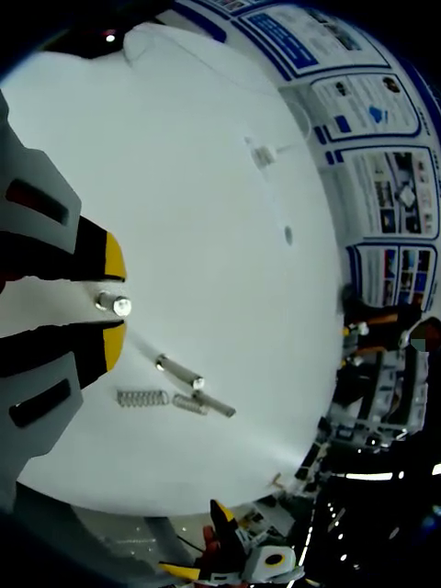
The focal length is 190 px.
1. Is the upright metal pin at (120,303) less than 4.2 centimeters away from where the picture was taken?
No.
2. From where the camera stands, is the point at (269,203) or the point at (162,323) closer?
The point at (162,323) is closer to the camera.
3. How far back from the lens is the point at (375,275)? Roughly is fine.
About 171 centimeters.
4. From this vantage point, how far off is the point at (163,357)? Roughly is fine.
18 centimeters from the camera.
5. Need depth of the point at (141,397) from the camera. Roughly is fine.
Maybe 17 centimeters.
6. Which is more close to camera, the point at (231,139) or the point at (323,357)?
The nearer one is the point at (231,139).
